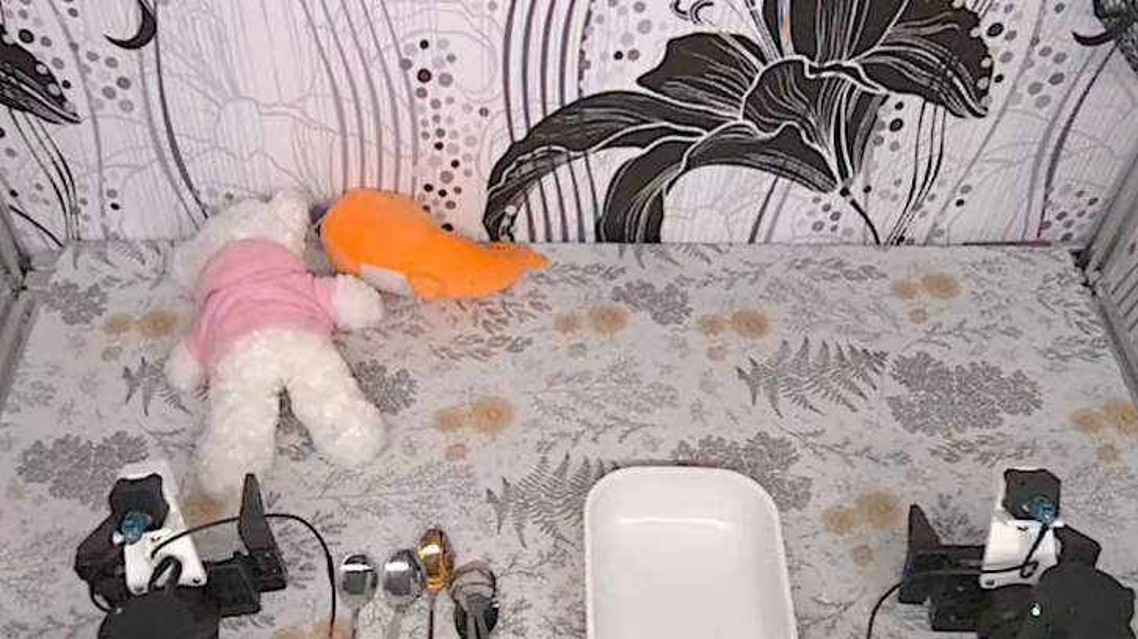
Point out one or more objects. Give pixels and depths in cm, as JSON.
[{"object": "wooden handled silver spoon", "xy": [403, 574], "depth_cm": 97.4}, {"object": "white rectangular storage box", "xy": [690, 636], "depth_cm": 94.4}, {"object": "long silver spoon", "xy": [361, 575], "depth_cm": 97.8}, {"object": "iridescent gold spoon", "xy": [434, 558], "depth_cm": 98.9}, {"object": "orange plush toy", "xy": [381, 234], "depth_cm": 116.9}, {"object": "white plush bear pink shirt", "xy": [262, 328], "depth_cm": 104.9}]
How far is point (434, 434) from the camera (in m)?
1.09
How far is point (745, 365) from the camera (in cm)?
113.9
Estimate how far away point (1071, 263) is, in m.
1.25
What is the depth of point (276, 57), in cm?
109.1
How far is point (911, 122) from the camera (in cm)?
116.0
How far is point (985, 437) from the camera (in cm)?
108.5
